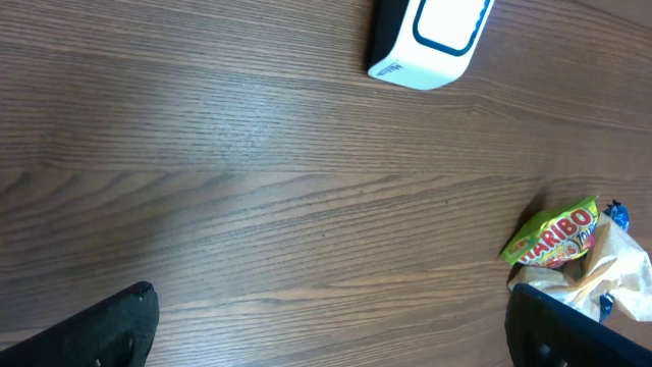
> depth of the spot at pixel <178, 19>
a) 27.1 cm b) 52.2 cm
a
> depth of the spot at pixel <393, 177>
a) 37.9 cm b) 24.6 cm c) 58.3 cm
a
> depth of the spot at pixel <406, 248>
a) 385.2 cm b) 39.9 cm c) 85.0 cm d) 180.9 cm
b
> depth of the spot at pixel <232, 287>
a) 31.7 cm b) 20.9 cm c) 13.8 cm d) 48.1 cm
a
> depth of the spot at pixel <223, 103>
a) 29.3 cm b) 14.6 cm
a
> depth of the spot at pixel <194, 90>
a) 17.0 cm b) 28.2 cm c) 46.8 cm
b
